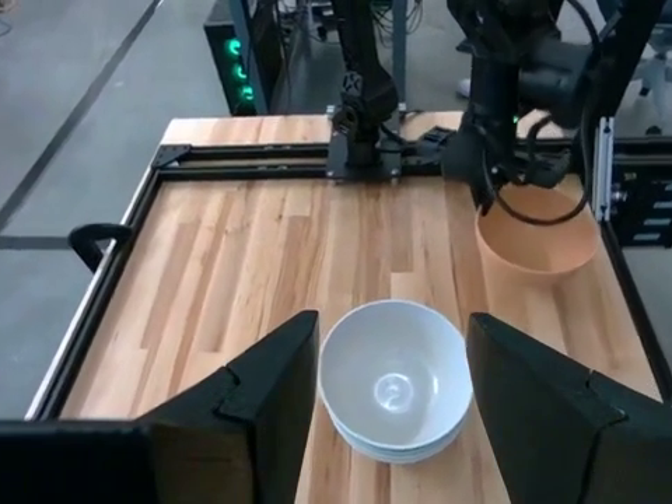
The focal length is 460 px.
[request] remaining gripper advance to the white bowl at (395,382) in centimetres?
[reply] 31.7 cm
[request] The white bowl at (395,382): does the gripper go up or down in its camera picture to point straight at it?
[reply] Down
